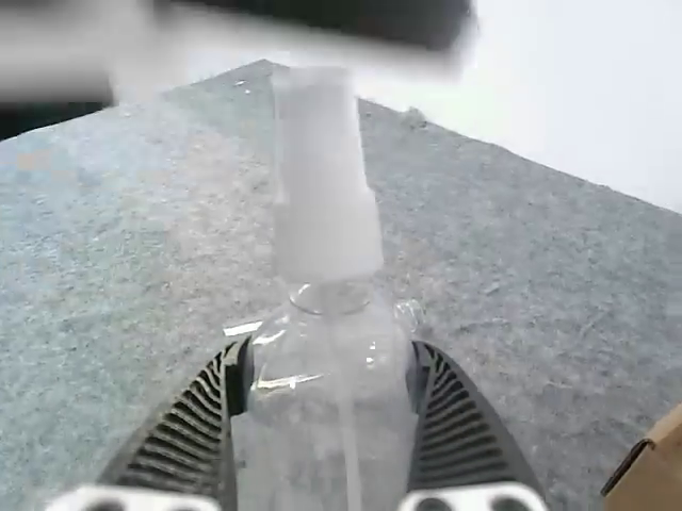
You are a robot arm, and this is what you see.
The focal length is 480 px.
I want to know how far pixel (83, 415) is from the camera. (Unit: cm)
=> 28 centimetres
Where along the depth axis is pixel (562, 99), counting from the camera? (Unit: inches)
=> 20 inches
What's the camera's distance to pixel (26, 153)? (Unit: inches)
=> 20 inches
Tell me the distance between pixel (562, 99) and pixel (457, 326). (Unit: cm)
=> 30 centimetres
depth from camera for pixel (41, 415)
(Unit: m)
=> 0.28 metres
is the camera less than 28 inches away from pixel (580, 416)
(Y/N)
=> Y
